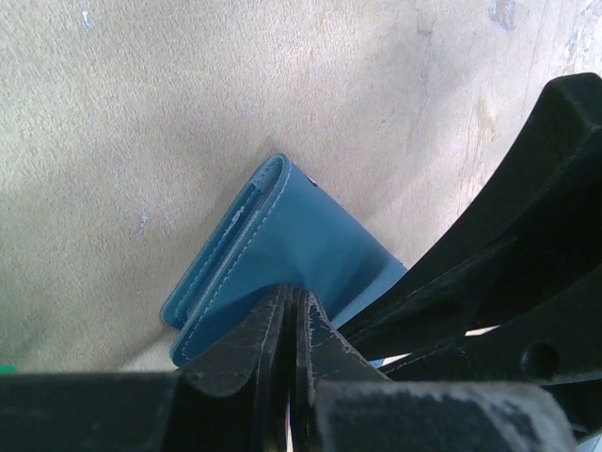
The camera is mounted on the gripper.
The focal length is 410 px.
Input: Which object lies further away from the lens, the point at (134, 228) or the point at (329, 369)? Use a full sentence.
Output: Between the point at (134, 228) and the point at (329, 369), the more distant from the lens is the point at (134, 228).
Input: what's the real distance the point at (570, 250) to the point at (234, 243)
Reply in plain English.
Output: Straight-line distance, the point at (570, 250) to the point at (234, 243): 10.3 centimetres.
Input: What's the depth to the point at (570, 250)? Use a full sentence.
Output: In camera coordinates, the point at (570, 250) has a depth of 11.3 centimetres.
Input: Find the depth of the point at (234, 243). Use a full sentence.
Output: From the lens, the point at (234, 243) is about 13.8 centimetres away.
Input: Could you estimate how far the point at (134, 112) is from the camera? Use a full sentence.
Output: The distance between the camera and the point at (134, 112) comes out to 12.1 centimetres.
